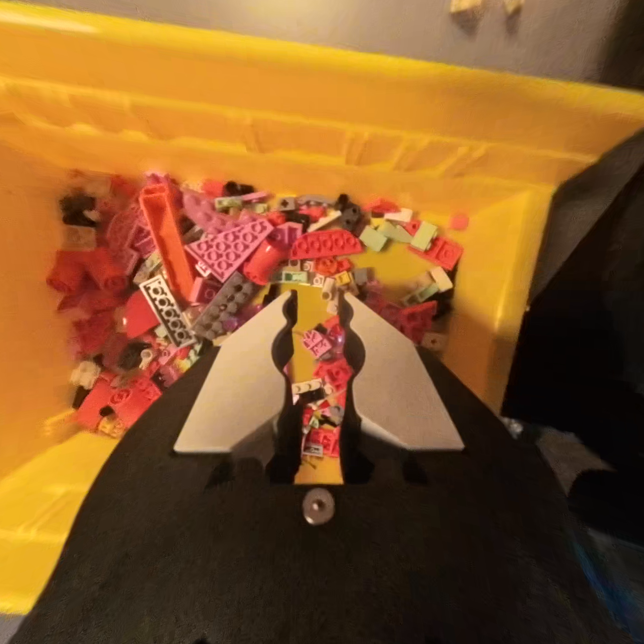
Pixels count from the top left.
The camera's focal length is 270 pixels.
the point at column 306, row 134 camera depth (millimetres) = 114
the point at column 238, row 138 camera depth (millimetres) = 121
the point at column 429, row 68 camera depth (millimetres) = 80
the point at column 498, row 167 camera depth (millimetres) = 121
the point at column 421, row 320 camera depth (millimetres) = 186
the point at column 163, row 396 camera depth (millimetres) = 76
